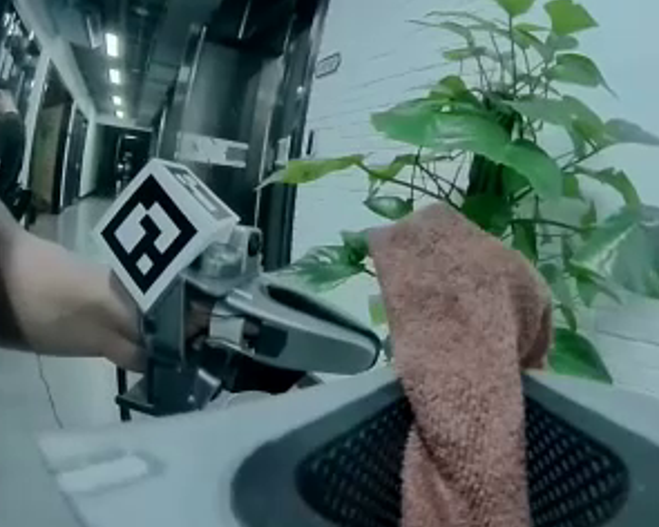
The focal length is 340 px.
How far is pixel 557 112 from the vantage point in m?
0.35

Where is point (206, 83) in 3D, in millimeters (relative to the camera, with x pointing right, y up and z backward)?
(-1323, 1684, -3231)

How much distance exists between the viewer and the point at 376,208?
58.9 centimetres

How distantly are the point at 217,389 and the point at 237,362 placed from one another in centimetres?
2.3

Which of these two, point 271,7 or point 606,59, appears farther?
point 271,7

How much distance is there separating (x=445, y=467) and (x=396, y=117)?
16.66 inches

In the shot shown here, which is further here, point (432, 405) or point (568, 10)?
point (568, 10)

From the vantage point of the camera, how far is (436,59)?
3.623 ft

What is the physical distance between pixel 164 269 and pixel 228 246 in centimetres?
5.7

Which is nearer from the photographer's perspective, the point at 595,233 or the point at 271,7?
the point at 595,233

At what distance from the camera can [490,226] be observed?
0.53 m

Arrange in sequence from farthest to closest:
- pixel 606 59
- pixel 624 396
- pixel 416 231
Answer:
pixel 606 59
pixel 416 231
pixel 624 396

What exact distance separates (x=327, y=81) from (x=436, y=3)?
2.759 ft

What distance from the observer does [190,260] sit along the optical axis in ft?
0.71

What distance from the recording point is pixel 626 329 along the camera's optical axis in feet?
2.04

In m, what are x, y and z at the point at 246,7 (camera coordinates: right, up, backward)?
(-1.139, 2.712, -3.312)

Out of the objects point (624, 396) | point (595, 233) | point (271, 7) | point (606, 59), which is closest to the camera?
point (624, 396)

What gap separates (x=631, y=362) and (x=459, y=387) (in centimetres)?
90.4

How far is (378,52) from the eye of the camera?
141.6 cm

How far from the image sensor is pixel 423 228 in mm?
101

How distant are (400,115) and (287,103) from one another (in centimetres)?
241.9

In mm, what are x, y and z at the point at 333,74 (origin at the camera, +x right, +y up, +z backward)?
(-33, 1030, -1753)

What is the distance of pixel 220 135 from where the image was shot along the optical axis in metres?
3.43
